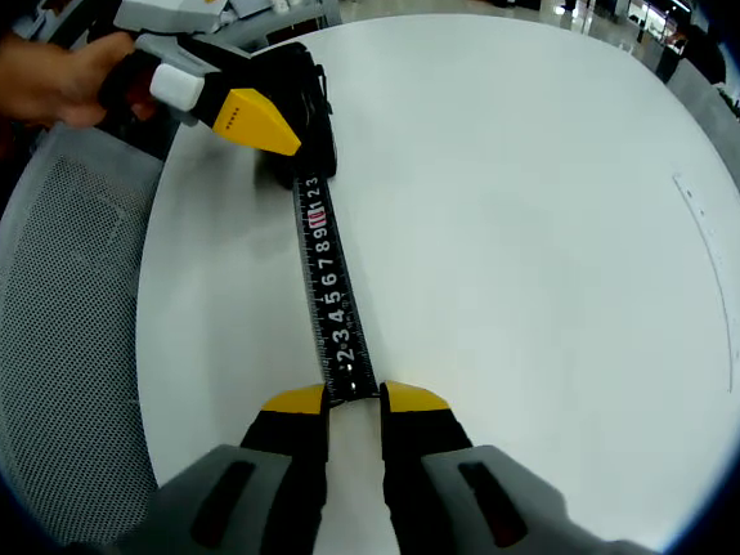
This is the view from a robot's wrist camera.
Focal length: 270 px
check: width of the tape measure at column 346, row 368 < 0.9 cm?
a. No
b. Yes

a

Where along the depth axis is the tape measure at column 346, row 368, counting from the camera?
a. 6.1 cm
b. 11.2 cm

b

